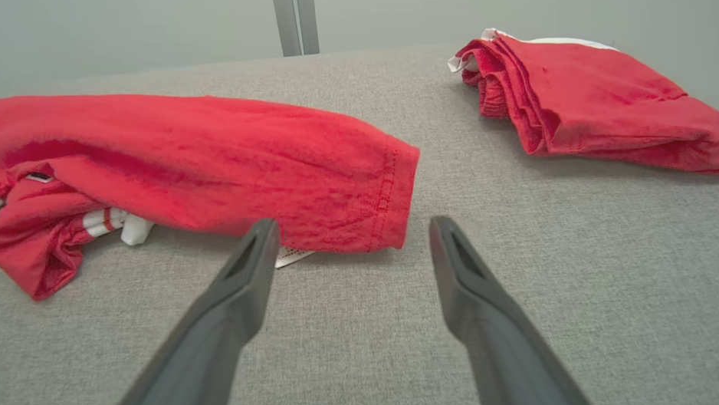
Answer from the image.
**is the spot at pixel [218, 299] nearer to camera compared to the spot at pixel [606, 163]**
Yes

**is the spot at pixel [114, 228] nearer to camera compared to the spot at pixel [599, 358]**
No

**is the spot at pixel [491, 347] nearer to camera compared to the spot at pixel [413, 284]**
Yes

